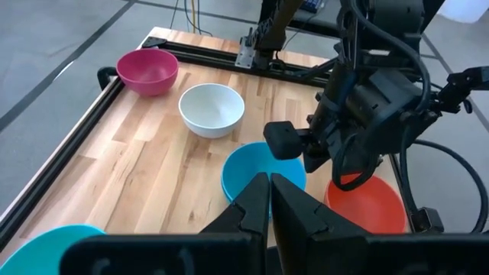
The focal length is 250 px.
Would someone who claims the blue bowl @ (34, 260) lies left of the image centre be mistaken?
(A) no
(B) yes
A
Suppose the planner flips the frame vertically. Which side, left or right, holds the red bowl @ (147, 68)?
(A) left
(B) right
A
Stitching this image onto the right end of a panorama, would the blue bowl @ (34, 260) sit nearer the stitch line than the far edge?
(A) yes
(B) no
A
